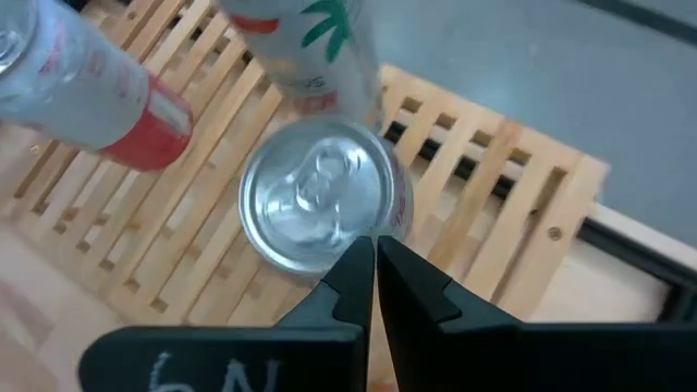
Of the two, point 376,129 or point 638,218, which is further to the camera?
point 638,218

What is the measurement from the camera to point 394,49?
4.490ft

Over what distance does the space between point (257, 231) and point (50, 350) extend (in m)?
0.49

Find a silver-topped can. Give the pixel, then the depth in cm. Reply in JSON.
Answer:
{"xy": [318, 205], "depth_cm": 12.3}

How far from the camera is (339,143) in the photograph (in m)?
0.13

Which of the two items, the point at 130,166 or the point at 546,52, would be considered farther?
the point at 546,52

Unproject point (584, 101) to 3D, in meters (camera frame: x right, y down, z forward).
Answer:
(0.831, -0.316, 1.217)

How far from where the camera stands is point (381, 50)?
4.514ft

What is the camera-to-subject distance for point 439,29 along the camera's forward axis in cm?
136.0

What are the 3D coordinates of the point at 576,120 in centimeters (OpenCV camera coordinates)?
(79.7, -24.9, 120.7)

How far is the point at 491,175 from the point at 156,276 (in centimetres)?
24.3

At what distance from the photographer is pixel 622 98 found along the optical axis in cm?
120.1

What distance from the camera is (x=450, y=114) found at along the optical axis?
244 mm

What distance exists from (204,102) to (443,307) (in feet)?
0.86

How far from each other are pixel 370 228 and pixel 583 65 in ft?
4.85

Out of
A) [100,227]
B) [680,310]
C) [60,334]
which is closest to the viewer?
[100,227]

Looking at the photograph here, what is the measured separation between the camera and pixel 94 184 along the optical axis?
0.28 m

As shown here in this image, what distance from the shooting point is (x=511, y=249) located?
220 millimetres
